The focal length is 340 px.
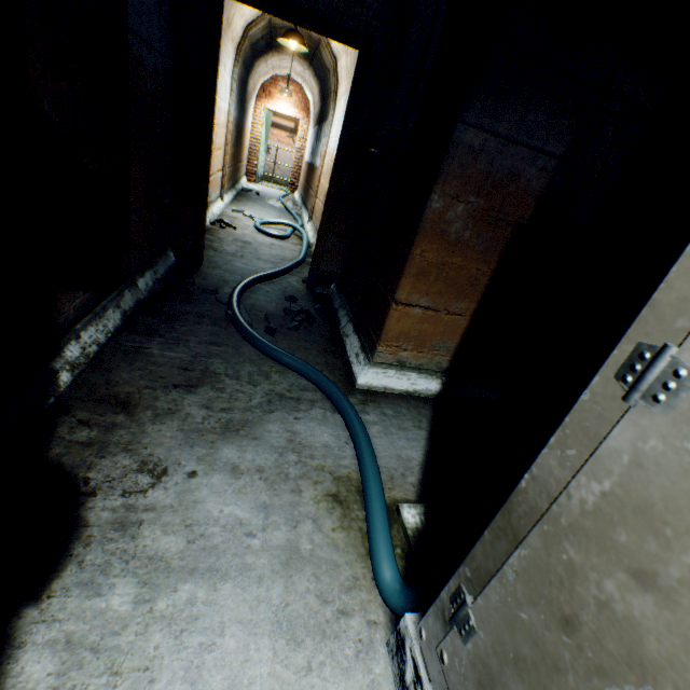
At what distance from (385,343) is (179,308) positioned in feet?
5.19

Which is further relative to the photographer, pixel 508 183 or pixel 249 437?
pixel 508 183

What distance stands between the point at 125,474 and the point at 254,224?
4.87m

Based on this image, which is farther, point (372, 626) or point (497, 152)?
point (497, 152)

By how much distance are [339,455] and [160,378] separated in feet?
3.46

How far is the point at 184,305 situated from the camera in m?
2.69

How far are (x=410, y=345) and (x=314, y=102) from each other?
9.68 m

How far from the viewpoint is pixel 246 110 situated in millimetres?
8367

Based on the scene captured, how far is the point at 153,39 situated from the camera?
87.3 inches

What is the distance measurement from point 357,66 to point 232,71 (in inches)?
145

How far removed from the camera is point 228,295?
9.71 feet

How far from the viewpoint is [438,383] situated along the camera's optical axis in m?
2.47

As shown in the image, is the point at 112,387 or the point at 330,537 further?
the point at 112,387

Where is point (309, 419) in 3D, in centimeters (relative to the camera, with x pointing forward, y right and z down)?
(191, -19, 42)

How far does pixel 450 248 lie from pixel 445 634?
70.6 inches

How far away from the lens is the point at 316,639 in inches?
41.3

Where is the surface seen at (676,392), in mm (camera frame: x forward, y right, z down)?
(449, 431, 62)

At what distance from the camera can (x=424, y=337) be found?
7.62ft

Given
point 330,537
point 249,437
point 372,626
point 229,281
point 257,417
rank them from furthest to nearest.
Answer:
point 229,281
point 257,417
point 249,437
point 330,537
point 372,626

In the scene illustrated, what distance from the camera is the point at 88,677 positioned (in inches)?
33.8

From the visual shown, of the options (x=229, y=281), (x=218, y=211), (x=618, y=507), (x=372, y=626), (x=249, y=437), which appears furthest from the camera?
(x=218, y=211)

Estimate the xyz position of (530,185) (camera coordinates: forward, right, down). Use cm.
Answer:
(193, 104, -89)

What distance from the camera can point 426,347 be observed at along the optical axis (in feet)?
7.76
